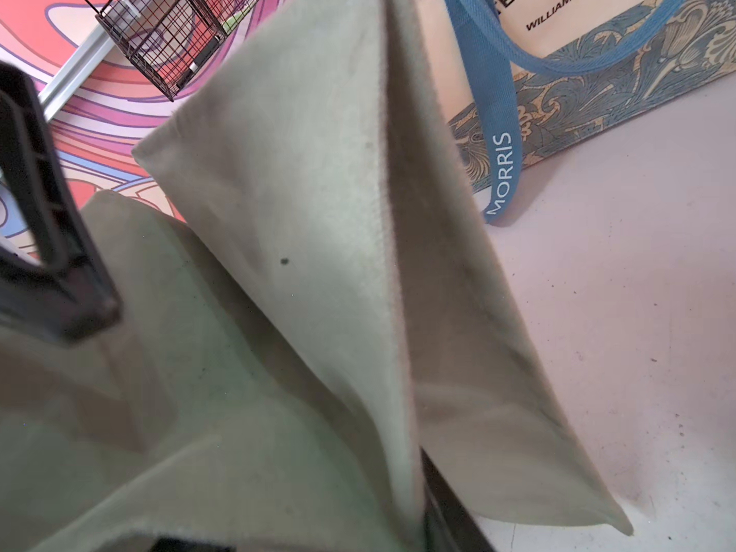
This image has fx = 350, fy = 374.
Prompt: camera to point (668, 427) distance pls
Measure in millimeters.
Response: Looks like 275 millimeters.

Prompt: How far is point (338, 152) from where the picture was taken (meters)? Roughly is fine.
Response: I'd estimate 0.07 meters.

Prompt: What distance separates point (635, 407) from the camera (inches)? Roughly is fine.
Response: Somewhere near 11 inches.

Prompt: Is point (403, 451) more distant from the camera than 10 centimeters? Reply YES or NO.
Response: NO

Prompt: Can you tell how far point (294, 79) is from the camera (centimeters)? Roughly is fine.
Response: Its depth is about 7 centimeters.

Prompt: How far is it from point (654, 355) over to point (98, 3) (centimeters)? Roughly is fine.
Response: Roughly 77 centimeters in a straight line.

